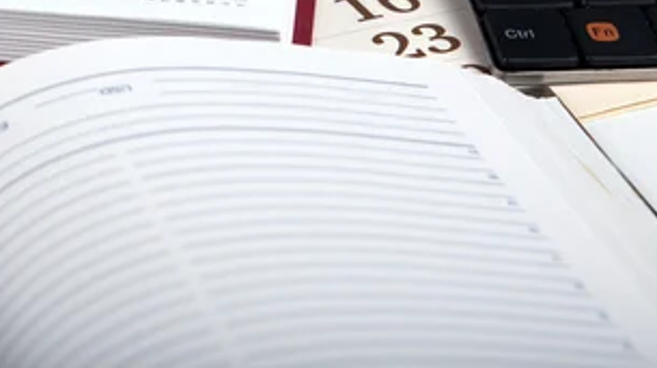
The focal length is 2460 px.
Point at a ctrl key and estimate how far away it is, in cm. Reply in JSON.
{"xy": [530, 39], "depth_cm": 52.6}
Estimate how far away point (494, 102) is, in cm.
49.8
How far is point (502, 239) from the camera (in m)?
0.463
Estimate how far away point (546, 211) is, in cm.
47.0
